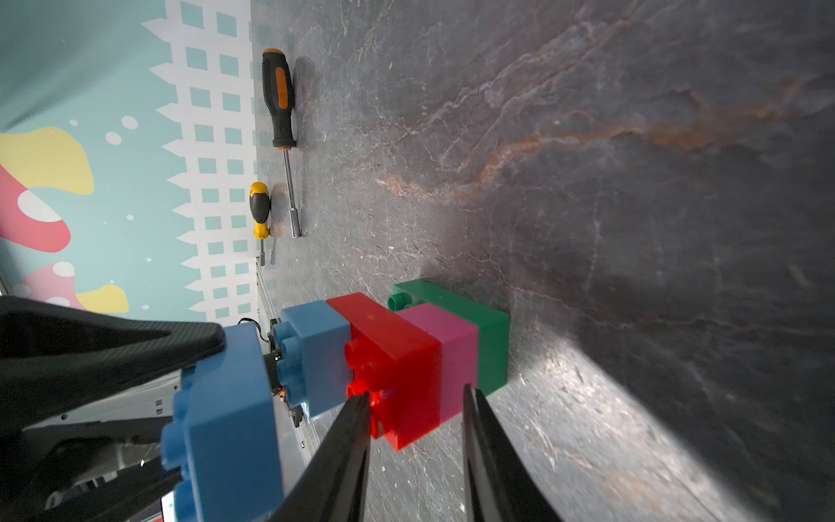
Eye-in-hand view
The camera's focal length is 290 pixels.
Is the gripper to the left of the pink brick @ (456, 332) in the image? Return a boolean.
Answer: True
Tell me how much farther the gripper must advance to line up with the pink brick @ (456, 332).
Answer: 2.4 centimeters.
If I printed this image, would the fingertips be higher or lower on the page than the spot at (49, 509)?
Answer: Higher.
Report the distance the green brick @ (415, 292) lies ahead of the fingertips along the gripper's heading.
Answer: 6.7 centimeters.
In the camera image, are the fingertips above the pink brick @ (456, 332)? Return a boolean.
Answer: False.
